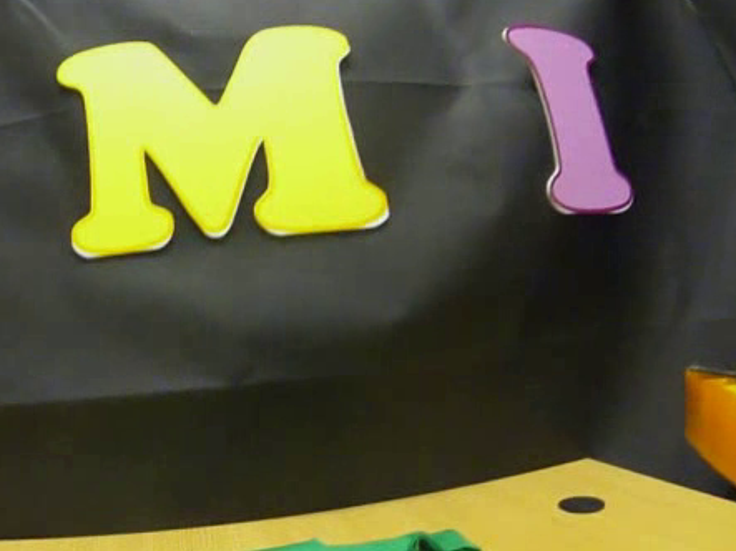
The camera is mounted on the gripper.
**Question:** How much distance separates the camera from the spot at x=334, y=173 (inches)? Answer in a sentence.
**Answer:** In this image, the depth of the spot at x=334, y=173 is roughly 23.8 inches.

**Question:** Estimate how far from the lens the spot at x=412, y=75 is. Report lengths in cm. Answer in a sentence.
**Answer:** The camera is separated from the spot at x=412, y=75 by 67.8 centimeters.

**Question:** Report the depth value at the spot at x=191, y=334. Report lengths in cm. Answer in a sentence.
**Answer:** The depth of the spot at x=191, y=334 is 50.6 centimeters.

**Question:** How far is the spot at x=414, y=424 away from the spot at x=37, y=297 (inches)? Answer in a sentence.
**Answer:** Going straight from the spot at x=414, y=424 to the spot at x=37, y=297 covers 17.6 inches.

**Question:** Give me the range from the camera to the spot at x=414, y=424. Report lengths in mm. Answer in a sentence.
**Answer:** From the viewpoint of this photo, the spot at x=414, y=424 is 601 millimeters away.

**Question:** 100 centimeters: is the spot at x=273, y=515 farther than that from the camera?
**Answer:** no

